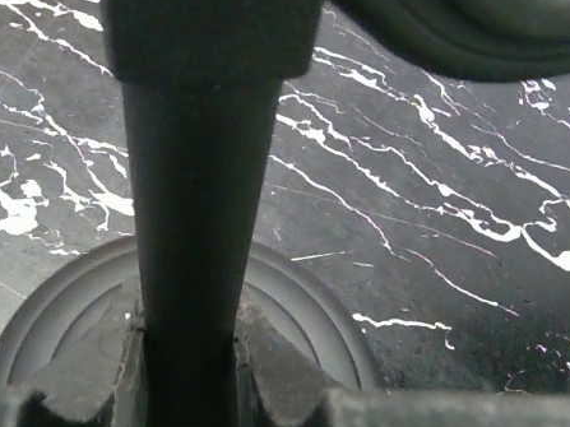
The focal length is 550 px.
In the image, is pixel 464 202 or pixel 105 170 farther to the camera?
pixel 464 202

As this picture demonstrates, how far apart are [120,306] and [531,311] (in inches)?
7.94

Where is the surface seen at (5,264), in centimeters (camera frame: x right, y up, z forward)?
(-9.2, -1.7, 17.0)

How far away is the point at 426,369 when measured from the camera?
21.4 centimetres

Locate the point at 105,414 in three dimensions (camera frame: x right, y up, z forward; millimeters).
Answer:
(-22, -25, 66)

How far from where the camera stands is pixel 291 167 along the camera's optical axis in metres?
0.252

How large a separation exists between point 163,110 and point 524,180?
0.961ft

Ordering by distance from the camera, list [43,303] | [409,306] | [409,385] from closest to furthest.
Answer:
[43,303] → [409,385] → [409,306]

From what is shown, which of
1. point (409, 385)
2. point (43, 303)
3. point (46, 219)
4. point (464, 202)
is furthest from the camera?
point (464, 202)

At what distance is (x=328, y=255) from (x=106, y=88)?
0.395 feet

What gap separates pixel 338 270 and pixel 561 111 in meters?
0.237

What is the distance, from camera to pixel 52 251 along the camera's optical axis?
179 mm

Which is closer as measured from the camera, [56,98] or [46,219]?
[46,219]

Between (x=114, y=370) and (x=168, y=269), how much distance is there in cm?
1.8

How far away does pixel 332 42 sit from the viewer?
1.086ft

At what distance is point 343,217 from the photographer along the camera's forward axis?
246 mm

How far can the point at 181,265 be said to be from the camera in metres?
0.081

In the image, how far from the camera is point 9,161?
19.4 cm

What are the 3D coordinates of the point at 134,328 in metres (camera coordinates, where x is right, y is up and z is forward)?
(-0.028, -0.022, 0.101)

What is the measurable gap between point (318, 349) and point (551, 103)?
276mm

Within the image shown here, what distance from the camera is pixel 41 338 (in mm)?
156

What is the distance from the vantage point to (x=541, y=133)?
0.355m

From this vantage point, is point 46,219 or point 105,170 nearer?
point 46,219
